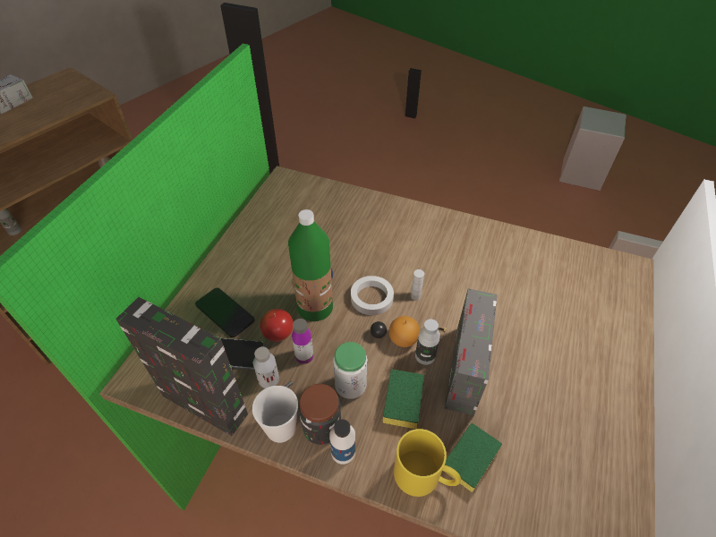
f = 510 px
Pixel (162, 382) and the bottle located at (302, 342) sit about 29 cm from each other.
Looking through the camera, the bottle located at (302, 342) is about 109 cm away.
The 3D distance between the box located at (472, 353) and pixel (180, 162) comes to 80 cm.
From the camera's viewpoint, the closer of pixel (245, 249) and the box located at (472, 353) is the box located at (472, 353).
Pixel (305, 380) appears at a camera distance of 113 cm.
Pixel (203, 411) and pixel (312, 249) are 39 cm apart.
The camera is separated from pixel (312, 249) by 105 cm.
